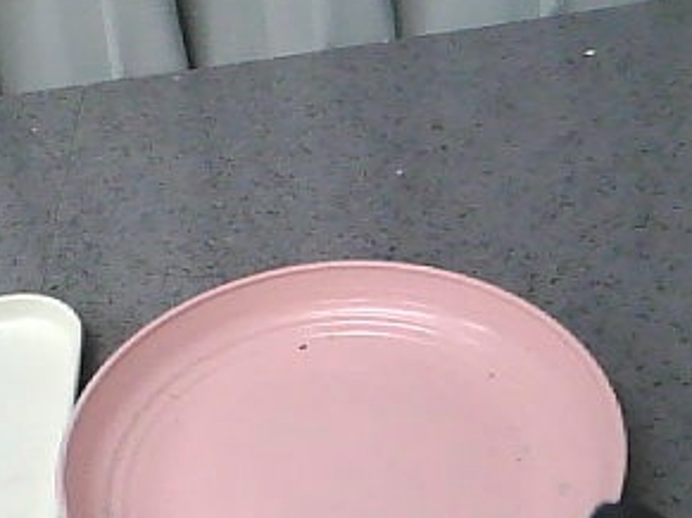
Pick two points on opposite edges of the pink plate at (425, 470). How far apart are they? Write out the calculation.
True size ≈ 19.4 cm
Endpoints: (63, 470), (624, 470)
Size in pixels = 624 − 63 = 561 px
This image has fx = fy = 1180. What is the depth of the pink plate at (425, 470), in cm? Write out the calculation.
Distance from the camera = focal length × true size / size in pixels = 1180 × 19.4 / 561 = 40.8 cm
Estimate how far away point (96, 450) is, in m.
0.45
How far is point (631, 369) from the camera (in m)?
0.46
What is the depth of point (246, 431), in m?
0.46
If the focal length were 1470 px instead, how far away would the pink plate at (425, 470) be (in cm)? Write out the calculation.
Distance from the camera = focal length × true size / size in pixels = 1470 × 19.4 / 561 = 50.8 cm
